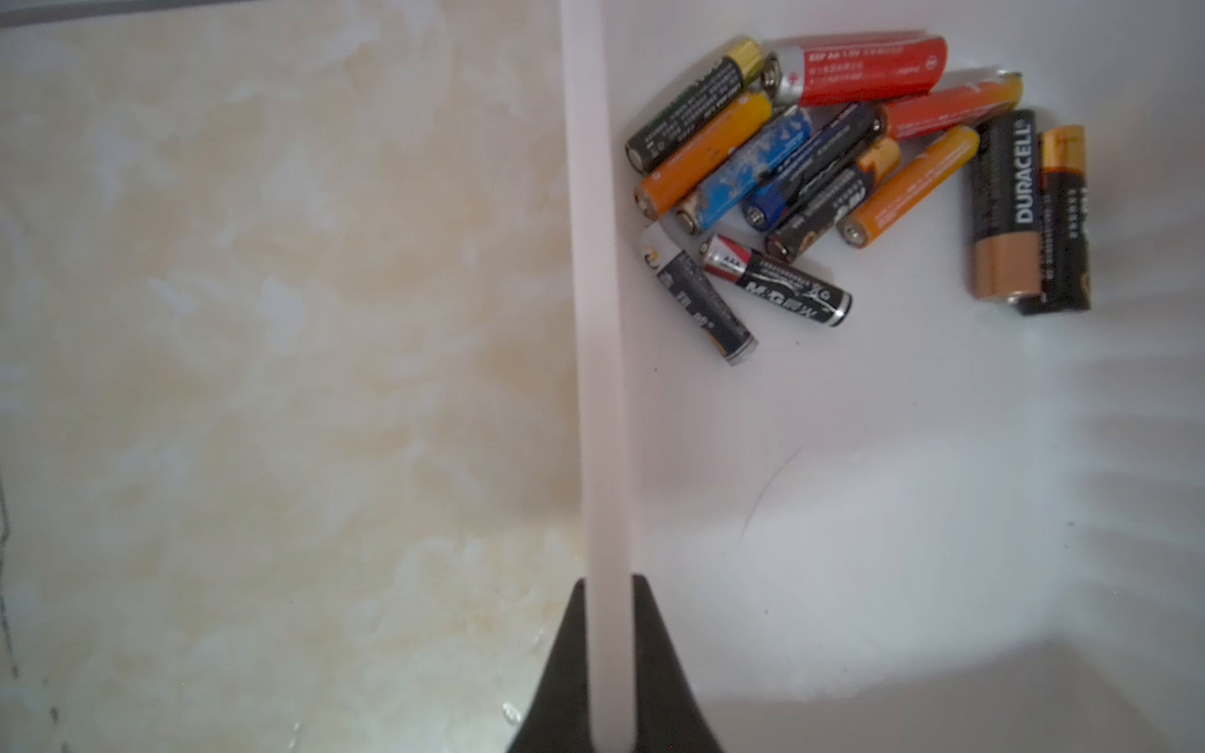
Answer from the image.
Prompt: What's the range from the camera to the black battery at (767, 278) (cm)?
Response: 12.1 centimeters.

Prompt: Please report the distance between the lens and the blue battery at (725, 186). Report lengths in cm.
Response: 12.1 centimeters.

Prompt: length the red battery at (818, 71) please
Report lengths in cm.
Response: 5.2 centimeters.

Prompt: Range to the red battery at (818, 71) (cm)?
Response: 11.9 centimeters.

